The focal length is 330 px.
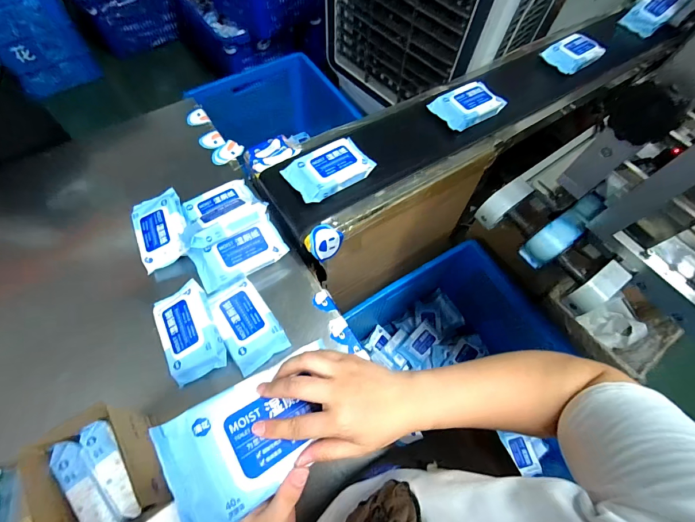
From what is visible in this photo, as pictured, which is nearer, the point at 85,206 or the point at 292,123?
the point at 85,206

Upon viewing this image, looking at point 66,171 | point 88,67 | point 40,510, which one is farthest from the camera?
point 88,67

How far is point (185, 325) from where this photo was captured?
0.623 metres

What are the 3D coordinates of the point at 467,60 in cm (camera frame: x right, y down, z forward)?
(35.0, -58.3, 95.2)

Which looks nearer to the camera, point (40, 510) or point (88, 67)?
point (40, 510)

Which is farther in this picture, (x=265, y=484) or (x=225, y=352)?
(x=225, y=352)

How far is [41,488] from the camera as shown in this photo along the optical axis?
1.453ft

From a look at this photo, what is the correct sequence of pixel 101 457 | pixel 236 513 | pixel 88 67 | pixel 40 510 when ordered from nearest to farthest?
pixel 236 513
pixel 40 510
pixel 101 457
pixel 88 67

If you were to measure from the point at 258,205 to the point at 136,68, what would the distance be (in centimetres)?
187.6

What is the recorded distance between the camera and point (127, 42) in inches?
71.02

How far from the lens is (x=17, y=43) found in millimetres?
1451

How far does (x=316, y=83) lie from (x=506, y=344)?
1.309 m

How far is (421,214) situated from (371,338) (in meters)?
0.572

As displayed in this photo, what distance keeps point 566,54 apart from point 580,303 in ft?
2.561

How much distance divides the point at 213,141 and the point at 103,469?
0.754 metres

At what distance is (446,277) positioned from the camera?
1.272 meters

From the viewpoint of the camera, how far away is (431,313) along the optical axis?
1.334 meters

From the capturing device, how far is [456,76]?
3.320ft

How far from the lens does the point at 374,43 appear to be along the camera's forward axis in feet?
3.932

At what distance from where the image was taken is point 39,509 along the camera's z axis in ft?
1.392

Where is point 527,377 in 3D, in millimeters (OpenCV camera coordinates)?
(181, 117, 329)

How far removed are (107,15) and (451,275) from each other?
2144mm

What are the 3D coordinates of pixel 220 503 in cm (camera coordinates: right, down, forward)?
(-10.8, 20.6, 27.8)
